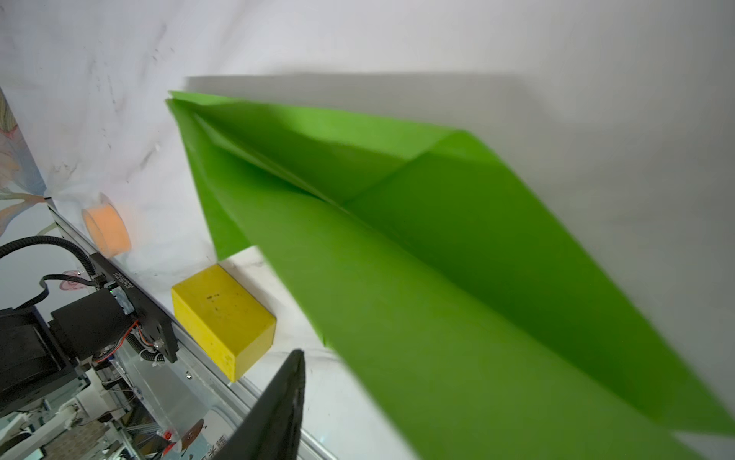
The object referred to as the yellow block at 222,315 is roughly 64 mm long.
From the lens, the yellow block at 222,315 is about 149 mm away.
